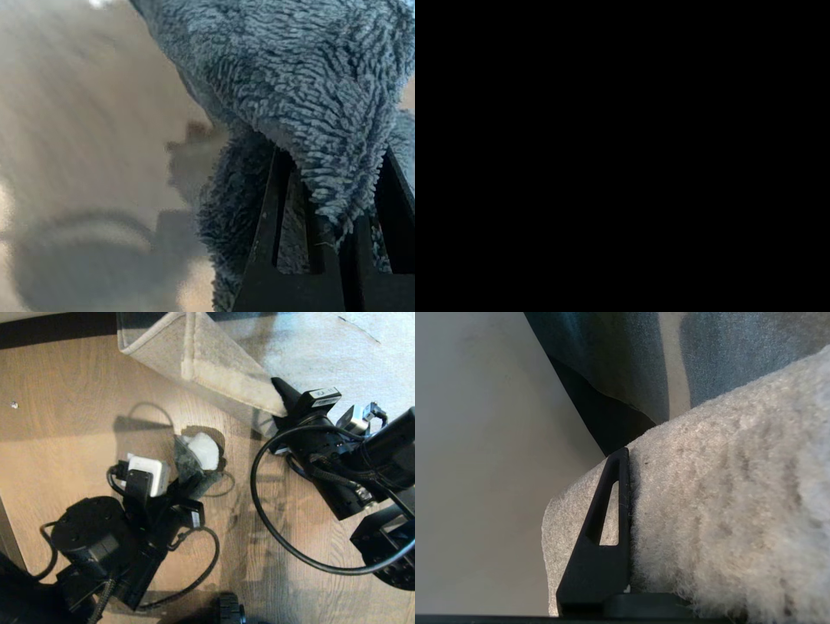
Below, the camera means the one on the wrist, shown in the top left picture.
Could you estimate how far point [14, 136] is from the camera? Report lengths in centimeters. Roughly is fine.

It's 26 centimetres away.

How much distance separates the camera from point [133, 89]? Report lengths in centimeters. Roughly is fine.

Depth: 27 centimetres.

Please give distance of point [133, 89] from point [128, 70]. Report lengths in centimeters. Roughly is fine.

I'd say 1 centimetre.

